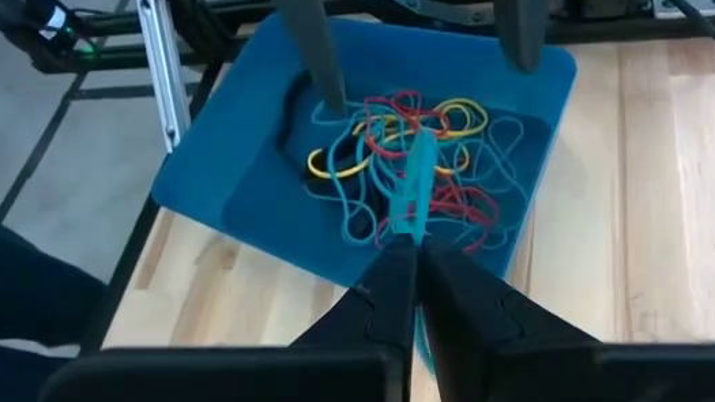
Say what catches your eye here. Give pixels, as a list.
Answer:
- blue rubber band [410, 191]

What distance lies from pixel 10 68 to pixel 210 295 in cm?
273.5

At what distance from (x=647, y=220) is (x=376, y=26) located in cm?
22.5

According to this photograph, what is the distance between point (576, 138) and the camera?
11.94 inches

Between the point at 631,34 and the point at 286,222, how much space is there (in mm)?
299

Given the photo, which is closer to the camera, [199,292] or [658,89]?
[658,89]

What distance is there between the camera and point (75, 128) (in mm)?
1935

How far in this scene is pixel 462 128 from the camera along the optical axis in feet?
1.090

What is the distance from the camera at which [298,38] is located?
105 millimetres

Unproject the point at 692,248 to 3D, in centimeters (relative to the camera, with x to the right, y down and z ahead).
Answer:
(19.9, 2.8, 25.0)

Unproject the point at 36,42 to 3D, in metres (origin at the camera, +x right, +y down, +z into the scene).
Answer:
(-0.371, -0.183, 0.523)

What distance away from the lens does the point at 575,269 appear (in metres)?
0.269

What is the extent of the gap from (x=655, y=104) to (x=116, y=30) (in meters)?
0.574

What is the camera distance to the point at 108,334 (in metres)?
0.368

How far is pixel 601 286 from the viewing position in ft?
0.851

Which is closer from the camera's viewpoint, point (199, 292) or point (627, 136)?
point (627, 136)

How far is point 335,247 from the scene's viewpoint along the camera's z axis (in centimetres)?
33.0

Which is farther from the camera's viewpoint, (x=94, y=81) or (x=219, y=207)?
(x=94, y=81)
